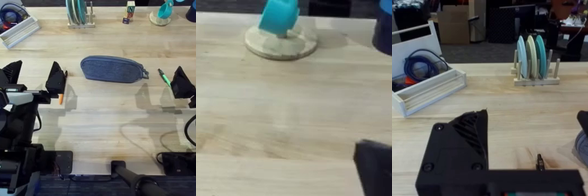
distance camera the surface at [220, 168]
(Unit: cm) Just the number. 38.3
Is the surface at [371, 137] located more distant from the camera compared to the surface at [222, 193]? Yes
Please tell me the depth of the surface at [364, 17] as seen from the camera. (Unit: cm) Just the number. 254.5
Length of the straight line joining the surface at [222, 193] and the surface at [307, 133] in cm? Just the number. 11.5
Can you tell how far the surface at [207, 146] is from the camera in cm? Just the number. 40.5
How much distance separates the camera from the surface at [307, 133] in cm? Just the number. 43.1
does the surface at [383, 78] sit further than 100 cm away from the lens No
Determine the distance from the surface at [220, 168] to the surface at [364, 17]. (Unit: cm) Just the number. 228.3
